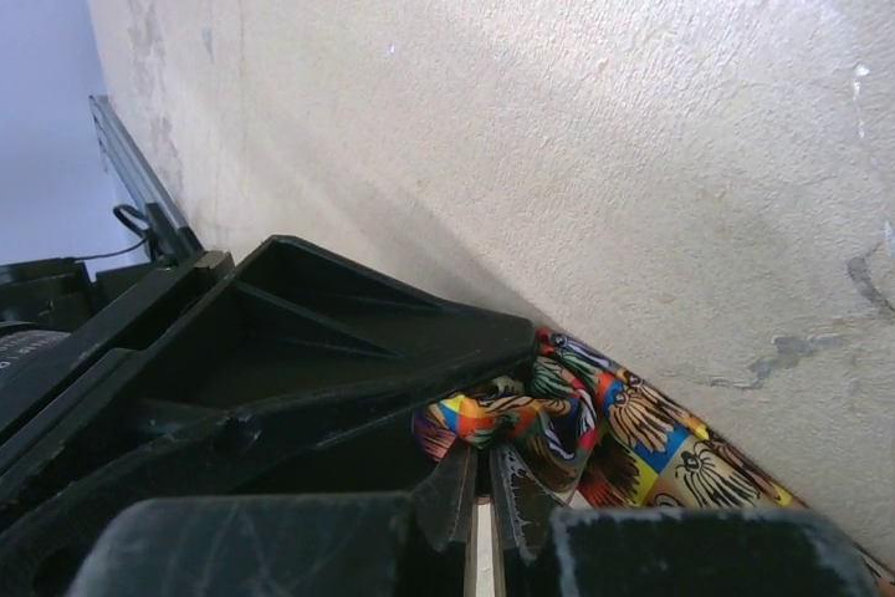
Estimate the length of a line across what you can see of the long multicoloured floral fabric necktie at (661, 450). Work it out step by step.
Physical size ≈ 7.7 cm
Edges: (475, 388), (793, 495)
Size in the image = √((793 - 475)² + (495 - 388)²) = 336 px
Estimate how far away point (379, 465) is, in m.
0.15
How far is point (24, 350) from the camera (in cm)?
12.9
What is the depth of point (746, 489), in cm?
11.9
